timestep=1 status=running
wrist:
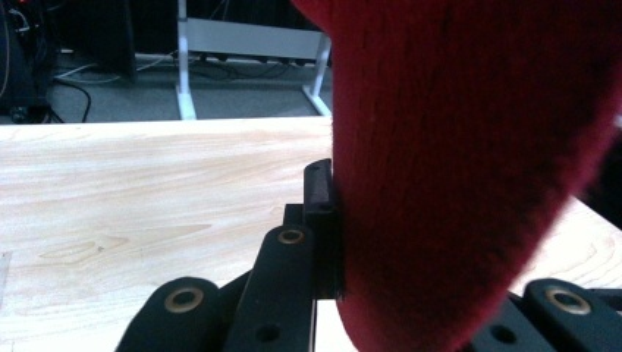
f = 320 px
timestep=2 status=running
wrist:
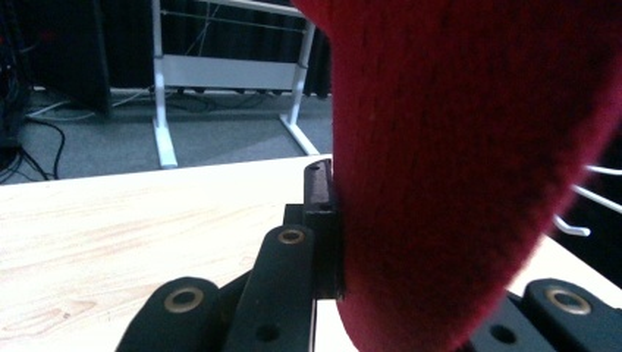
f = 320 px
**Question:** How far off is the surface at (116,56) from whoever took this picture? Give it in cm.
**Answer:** 165.8

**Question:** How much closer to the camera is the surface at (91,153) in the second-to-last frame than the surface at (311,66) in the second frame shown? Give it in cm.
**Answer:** 184.6

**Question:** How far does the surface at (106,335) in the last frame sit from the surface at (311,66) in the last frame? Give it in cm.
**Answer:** 213.4

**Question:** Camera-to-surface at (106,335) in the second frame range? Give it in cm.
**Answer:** 26.5

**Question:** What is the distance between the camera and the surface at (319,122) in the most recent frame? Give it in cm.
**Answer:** 207.4

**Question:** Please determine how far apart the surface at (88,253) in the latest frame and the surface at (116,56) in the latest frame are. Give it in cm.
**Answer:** 170.7

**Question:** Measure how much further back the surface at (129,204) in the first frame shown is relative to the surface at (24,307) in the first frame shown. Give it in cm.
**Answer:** 8.7

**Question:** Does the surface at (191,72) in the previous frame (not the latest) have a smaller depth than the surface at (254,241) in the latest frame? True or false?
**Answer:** False.

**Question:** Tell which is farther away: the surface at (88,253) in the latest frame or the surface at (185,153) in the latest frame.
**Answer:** surface at (185,153) in the latest frame

